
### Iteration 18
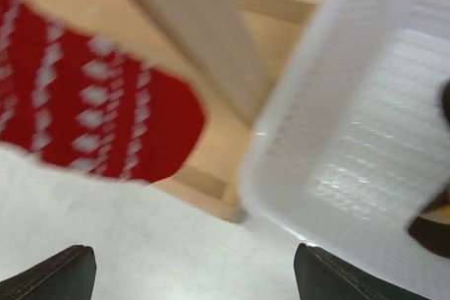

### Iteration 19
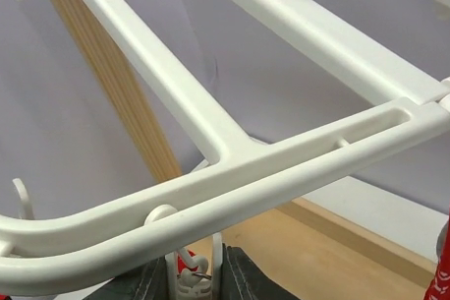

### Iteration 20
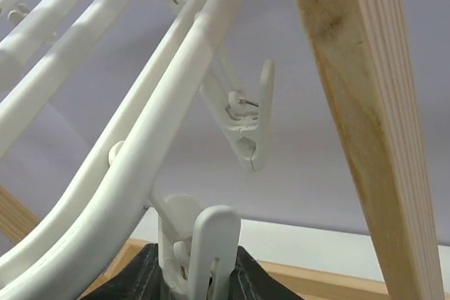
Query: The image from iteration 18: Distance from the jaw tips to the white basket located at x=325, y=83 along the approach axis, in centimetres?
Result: 21.5
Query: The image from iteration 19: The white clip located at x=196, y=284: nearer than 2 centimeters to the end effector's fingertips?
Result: no
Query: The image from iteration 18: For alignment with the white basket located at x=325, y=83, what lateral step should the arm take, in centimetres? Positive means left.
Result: -11.7
